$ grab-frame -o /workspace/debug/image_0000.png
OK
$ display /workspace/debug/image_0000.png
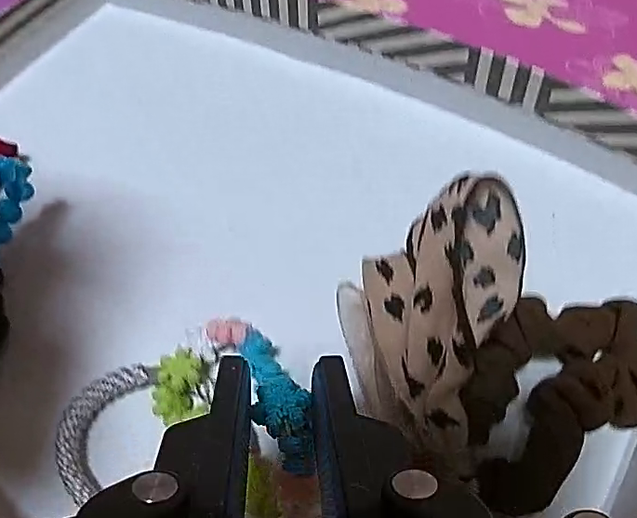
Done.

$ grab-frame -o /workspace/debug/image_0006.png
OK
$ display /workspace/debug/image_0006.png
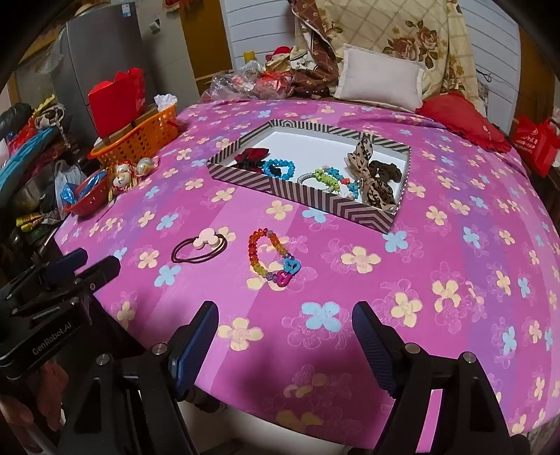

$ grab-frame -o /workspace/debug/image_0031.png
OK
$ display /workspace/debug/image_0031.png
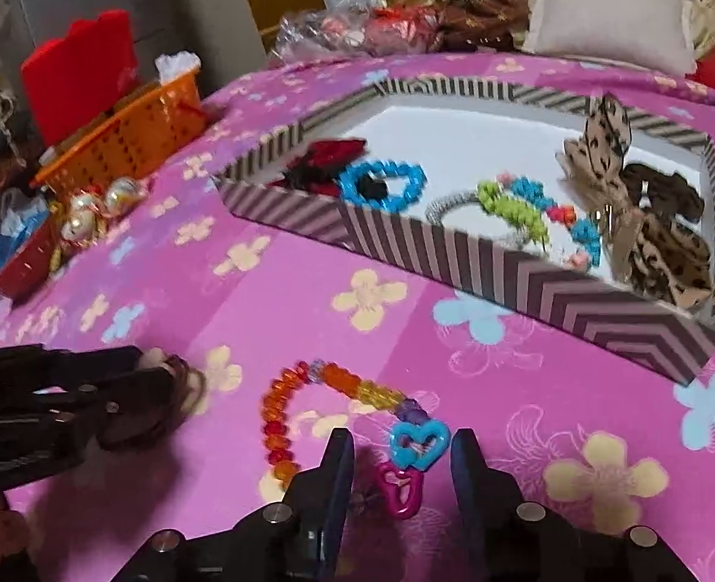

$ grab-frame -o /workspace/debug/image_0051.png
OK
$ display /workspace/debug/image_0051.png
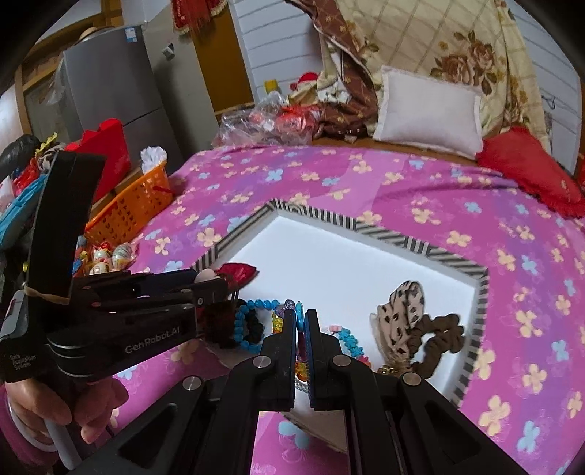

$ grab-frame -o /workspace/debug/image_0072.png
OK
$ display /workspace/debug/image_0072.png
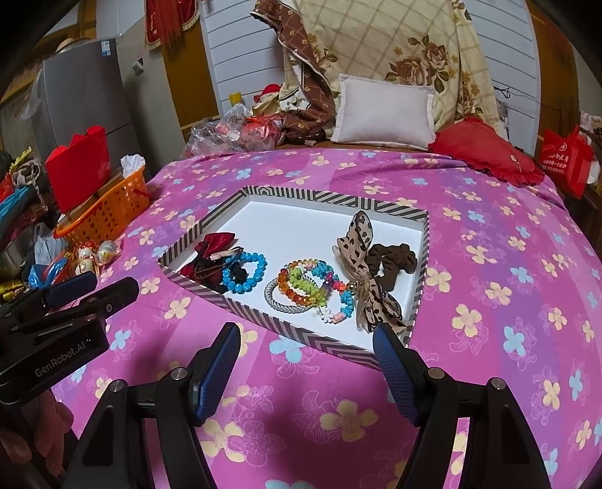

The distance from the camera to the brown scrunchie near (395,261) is 242 mm.
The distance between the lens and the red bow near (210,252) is 315 mm.
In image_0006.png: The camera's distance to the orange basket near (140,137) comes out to 464 mm.
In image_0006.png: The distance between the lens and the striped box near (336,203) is 267 mm.
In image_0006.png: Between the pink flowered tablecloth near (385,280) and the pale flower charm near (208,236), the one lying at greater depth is the pale flower charm.
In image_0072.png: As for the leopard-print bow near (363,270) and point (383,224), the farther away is point (383,224).
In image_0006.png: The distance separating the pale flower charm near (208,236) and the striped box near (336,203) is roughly 177 mm.
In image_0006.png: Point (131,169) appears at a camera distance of 438 mm.
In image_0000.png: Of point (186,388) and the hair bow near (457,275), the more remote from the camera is point (186,388).
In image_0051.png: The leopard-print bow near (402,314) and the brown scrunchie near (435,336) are 41 mm apart.
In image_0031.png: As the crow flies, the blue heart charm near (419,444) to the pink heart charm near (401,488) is 18 mm.
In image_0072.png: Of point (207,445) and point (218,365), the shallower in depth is point (218,365).
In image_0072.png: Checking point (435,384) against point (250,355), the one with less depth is point (435,384).
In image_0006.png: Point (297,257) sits 254 mm from the camera.
